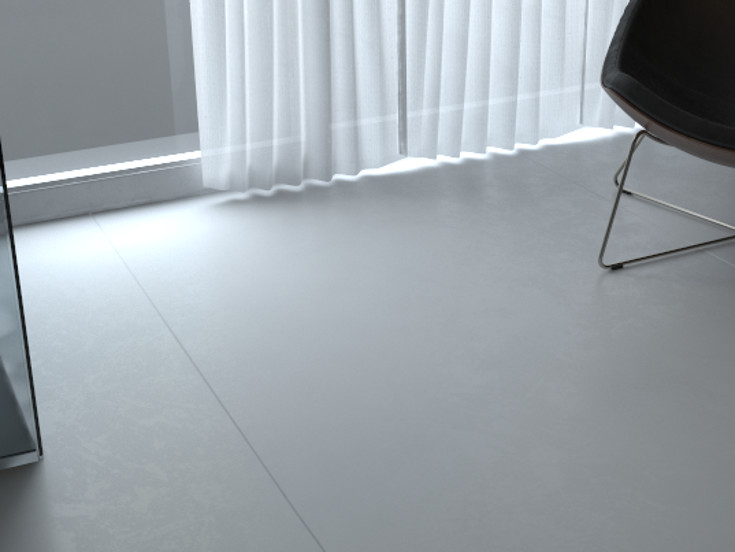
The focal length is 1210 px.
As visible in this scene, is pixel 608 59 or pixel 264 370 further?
pixel 608 59

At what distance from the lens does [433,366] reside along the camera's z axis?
97.0 inches

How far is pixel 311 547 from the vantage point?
1919 mm

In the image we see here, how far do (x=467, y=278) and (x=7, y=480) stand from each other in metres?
1.20

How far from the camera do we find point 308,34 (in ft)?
10.9

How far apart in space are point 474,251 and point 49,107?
3.92 ft

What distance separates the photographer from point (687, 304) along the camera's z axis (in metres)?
2.71

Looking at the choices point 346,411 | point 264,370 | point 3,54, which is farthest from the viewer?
point 3,54

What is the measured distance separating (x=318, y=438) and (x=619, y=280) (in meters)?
0.96

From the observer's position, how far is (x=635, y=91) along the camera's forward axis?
2.68 meters

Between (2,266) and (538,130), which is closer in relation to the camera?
(2,266)

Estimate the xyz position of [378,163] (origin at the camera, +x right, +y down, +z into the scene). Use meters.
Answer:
(0.03, -0.33, 3.53)

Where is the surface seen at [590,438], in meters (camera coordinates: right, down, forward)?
(0.40, 0.29, 2.21)

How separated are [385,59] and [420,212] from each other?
0.49m

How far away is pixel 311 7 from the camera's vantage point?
328 centimetres

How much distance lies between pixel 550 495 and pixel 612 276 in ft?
3.03

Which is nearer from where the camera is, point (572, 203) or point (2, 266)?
point (2, 266)

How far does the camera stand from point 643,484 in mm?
2078

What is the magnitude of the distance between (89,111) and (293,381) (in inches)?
48.0

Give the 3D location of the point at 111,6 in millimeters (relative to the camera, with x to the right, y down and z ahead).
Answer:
(-680, -718, 3158)

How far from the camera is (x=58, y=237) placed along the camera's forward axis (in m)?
3.13

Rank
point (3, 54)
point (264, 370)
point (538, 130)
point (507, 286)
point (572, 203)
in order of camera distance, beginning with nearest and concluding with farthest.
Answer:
point (264, 370)
point (507, 286)
point (3, 54)
point (572, 203)
point (538, 130)

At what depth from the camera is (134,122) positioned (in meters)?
3.30
